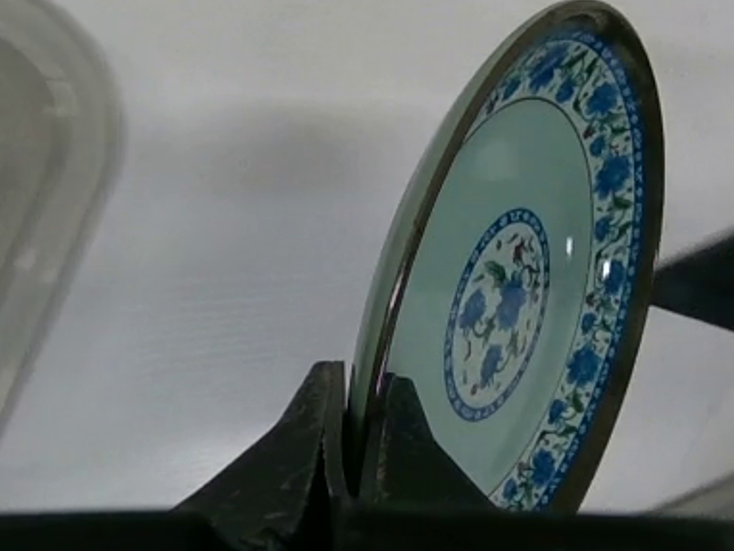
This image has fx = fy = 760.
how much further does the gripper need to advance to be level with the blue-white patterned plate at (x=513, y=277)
2.0 inches
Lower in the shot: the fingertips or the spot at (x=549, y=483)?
the spot at (x=549, y=483)
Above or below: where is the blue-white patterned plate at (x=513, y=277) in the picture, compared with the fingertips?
above
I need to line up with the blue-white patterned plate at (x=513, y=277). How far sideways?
right: 1.5 inches
